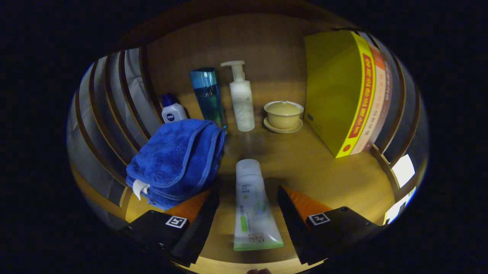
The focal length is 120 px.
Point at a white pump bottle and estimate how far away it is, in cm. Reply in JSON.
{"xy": [241, 99], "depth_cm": 25.5}
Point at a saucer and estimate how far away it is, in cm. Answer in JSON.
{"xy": [283, 130], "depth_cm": 28.5}
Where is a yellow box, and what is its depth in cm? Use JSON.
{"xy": [335, 91], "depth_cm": 16.5}
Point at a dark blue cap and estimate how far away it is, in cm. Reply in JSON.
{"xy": [167, 99], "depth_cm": 24.3}
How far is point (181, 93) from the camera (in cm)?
26.3
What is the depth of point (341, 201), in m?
0.136
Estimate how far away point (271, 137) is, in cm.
28.8
